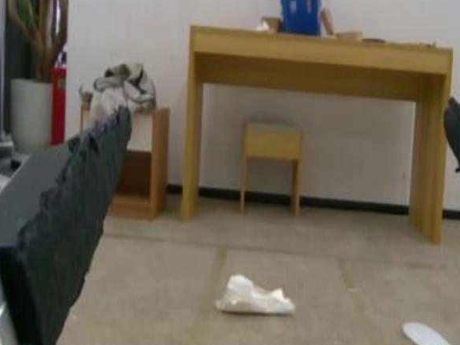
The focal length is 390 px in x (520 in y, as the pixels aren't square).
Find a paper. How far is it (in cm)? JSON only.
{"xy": [254, 296], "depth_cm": 127.3}
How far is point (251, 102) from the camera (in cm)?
251.1
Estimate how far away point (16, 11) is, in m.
2.728
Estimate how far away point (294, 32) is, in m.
2.093
